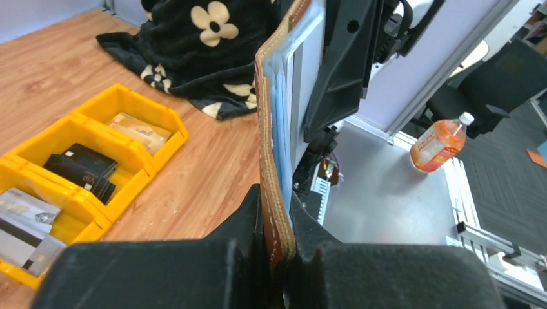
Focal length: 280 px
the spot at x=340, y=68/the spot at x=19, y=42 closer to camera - The spot at x=340, y=68
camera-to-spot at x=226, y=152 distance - 66 cm
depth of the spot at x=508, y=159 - 298 cm
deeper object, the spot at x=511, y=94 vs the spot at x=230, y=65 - The spot at x=511, y=94
